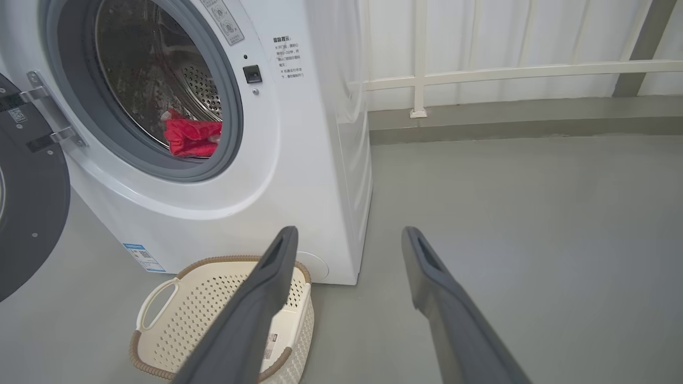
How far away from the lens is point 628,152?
782 millimetres

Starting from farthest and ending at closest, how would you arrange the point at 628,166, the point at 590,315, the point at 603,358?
the point at 628,166 → the point at 590,315 → the point at 603,358

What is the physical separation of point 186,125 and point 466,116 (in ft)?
3.028

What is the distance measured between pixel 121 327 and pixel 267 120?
58.3 cm

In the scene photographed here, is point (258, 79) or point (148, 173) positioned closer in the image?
point (258, 79)

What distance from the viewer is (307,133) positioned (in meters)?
0.345

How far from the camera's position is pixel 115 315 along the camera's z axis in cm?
58.5

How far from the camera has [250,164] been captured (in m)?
0.416

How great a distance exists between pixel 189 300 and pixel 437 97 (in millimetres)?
1050

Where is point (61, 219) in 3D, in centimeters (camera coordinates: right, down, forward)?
(-49.7, 4.8, 44.2)

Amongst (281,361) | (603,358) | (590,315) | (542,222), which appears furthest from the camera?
(542,222)

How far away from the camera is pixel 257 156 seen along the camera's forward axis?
0.404 metres

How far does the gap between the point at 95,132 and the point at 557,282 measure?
2.895 feet

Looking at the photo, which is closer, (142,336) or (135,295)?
(142,336)

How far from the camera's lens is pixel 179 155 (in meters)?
0.494

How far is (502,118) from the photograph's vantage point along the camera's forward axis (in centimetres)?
92.9

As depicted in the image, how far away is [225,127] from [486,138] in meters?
0.901

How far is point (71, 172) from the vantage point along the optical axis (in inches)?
18.77

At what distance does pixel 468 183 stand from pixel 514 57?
0.526 m

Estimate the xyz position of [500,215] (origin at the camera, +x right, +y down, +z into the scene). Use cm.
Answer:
(40.1, 5.8, 65.3)

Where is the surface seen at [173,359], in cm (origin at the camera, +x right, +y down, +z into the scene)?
(-29.6, 29.4, 44.7)

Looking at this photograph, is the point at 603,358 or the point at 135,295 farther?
the point at 135,295

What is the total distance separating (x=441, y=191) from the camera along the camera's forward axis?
0.764 m
